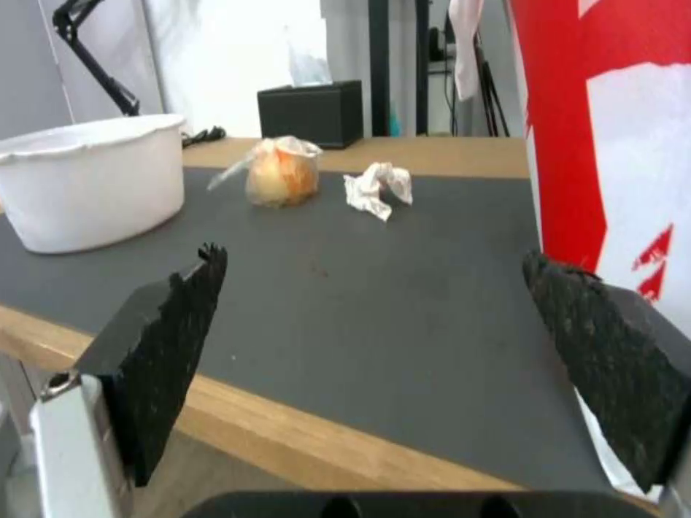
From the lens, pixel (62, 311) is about 0.316 m away.
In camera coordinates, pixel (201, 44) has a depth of 0.960 m.
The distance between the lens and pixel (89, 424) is 0.061 m.
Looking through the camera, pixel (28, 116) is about 1.065 m away.
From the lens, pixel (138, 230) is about 0.430 m away.
